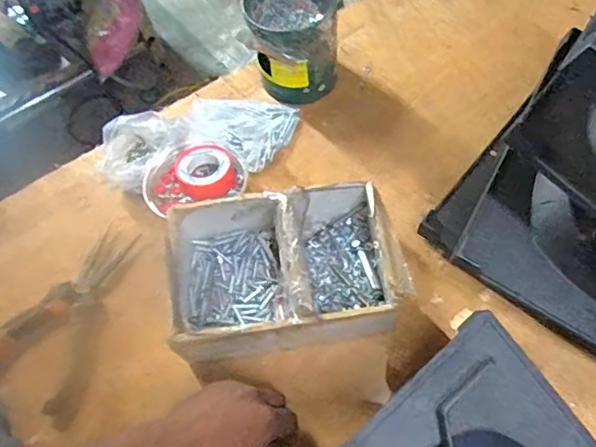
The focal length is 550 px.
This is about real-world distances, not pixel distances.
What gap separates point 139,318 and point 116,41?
3.922 feet

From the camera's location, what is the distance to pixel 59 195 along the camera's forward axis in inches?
26.68

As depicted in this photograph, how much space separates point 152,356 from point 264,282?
13.2 centimetres

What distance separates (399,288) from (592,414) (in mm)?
231

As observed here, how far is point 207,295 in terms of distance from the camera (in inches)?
23.40

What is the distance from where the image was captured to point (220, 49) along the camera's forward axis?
1.843 metres

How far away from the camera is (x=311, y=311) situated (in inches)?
20.09

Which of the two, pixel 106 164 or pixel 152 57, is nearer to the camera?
pixel 106 164

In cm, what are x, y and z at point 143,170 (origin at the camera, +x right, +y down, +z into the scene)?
(-17.6, -6.2, 66.0)

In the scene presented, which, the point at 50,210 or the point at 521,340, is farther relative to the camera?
the point at 50,210

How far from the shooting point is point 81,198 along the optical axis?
0.678m

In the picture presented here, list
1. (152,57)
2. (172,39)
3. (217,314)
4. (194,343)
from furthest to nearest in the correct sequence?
(172,39) → (152,57) → (217,314) → (194,343)

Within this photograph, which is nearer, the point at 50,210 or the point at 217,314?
the point at 217,314

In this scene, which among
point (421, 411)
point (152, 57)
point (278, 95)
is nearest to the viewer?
point (421, 411)

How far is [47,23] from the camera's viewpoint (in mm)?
1665

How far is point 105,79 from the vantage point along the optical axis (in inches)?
65.67

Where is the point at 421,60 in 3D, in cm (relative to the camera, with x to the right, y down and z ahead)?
(17.4, -23.0, 74.9)

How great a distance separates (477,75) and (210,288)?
446 millimetres

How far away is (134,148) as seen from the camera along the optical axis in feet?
2.284

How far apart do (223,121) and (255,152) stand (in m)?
0.054

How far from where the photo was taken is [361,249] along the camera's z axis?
0.604 meters

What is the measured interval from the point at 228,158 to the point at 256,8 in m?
0.197

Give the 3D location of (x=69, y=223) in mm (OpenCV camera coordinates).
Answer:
(-257, 0, 656)
